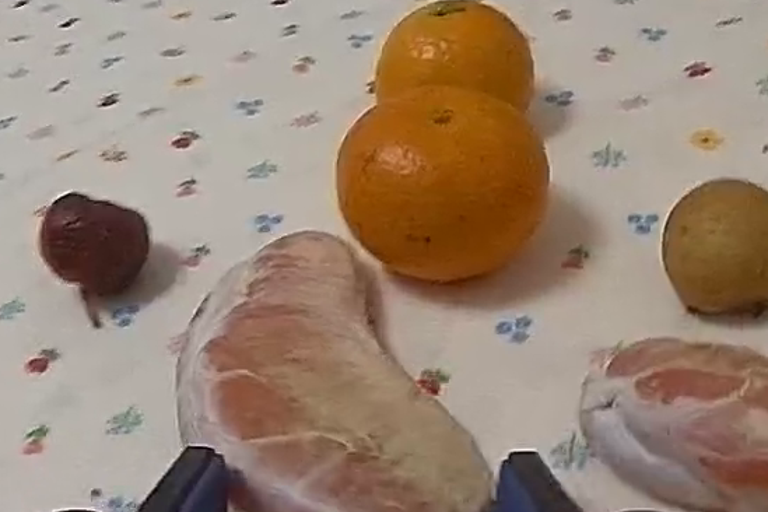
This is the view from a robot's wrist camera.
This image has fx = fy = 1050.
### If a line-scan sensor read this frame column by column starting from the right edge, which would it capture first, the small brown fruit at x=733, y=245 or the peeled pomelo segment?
the small brown fruit

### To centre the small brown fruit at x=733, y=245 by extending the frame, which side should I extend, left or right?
right

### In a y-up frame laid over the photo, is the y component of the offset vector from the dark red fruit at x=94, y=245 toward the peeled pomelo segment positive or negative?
negative

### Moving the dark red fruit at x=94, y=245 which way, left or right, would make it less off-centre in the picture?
right

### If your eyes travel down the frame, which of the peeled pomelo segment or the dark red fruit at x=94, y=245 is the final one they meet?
the peeled pomelo segment

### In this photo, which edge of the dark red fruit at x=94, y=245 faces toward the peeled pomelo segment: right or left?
right

